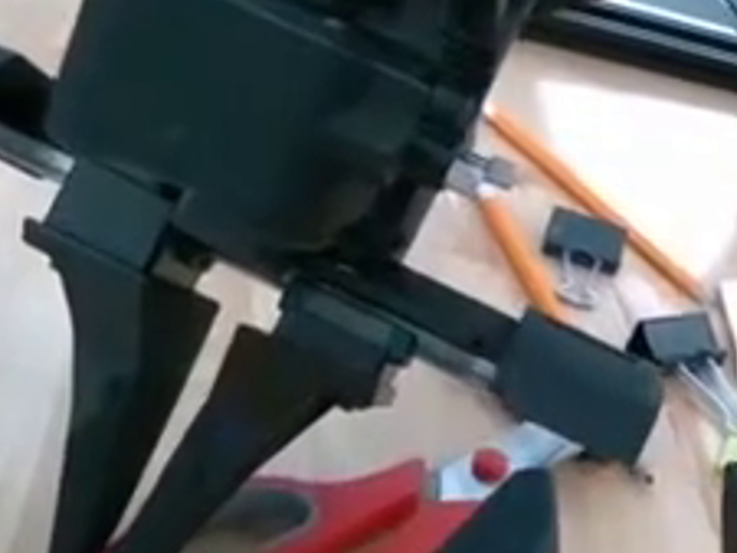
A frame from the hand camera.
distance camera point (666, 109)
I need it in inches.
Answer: 23.8 inches.
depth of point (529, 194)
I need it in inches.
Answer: Somewhere near 18.2 inches.
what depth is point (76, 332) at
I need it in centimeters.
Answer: It's about 21.9 centimeters away.
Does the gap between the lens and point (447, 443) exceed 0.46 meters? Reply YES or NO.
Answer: NO
